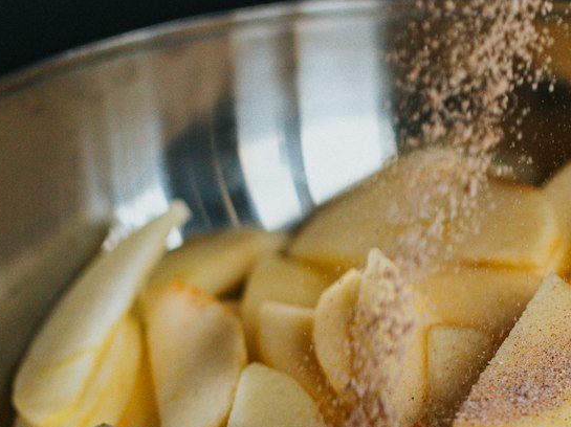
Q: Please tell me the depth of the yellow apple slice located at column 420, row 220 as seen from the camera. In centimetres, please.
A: 63.8
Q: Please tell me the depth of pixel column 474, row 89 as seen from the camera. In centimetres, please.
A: 67.8
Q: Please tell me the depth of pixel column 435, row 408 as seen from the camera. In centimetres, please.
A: 58.0
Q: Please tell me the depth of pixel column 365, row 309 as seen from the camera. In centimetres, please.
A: 58.7
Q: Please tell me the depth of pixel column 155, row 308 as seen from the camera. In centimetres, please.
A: 61.2
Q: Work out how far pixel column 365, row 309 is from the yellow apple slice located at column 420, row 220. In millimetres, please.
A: 57
